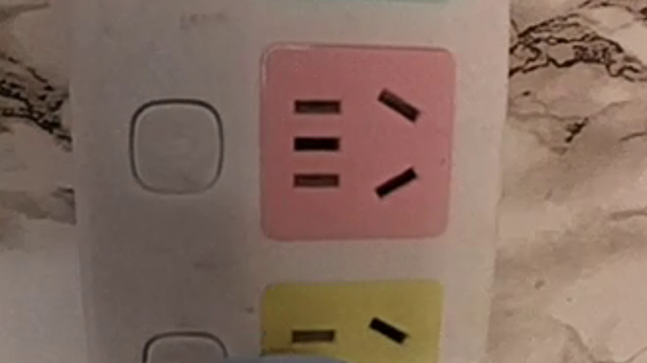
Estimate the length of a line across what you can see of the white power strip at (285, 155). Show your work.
Actual span ≈ 7.4 cm
Opposite edges: (77, 155), (498, 155)
Span in pixels = 498 - 77 = 421 px
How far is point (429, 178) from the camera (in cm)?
11.6
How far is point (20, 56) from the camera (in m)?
0.13
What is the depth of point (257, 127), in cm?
11.1
